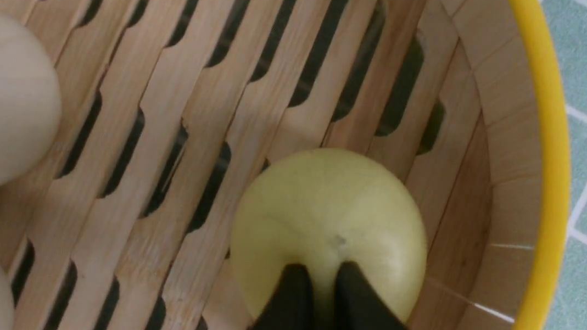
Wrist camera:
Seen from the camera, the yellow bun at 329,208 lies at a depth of 12.1 cm.
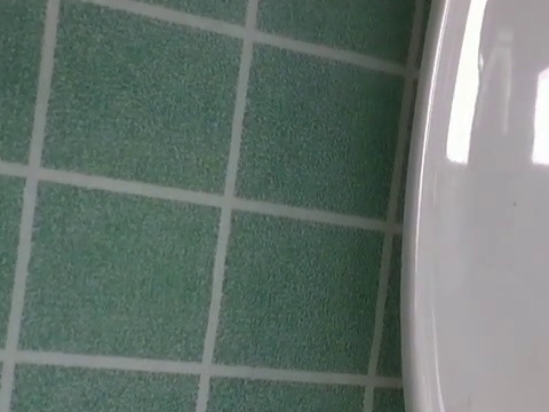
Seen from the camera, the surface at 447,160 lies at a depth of 25.2 cm.
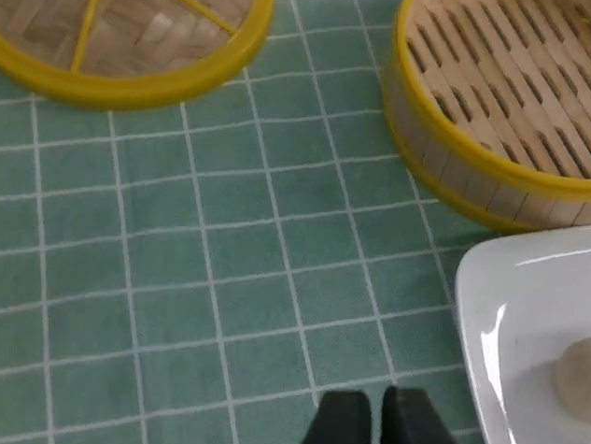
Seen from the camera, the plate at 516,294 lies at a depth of 51.1 cm.
